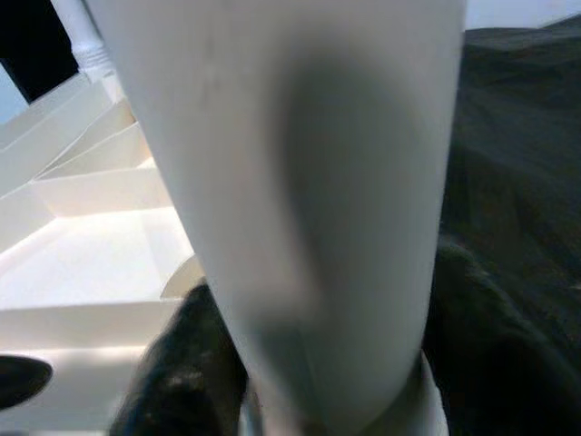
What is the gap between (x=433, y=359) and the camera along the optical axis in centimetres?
6.4

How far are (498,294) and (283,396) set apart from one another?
40 mm

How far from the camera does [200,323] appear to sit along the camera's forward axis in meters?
0.06

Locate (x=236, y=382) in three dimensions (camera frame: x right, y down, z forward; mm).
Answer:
(-10, 30, 65)

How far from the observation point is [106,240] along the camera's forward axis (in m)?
0.27

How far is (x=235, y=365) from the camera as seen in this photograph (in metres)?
0.07

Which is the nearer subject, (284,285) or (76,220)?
(284,285)

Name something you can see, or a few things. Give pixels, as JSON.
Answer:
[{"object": "leg", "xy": [309, 183]}]

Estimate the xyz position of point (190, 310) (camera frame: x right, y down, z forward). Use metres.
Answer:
(-0.018, 0.018, 0.067)

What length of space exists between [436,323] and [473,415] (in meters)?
0.01

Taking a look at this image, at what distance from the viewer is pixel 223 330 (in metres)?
0.06

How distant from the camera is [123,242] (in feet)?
0.86

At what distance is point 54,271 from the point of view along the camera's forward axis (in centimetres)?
24.8

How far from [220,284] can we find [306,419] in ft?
0.10

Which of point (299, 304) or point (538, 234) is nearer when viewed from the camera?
point (299, 304)

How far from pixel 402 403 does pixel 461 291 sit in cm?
2.3

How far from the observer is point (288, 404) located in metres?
0.06

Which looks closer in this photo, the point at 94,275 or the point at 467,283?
the point at 467,283
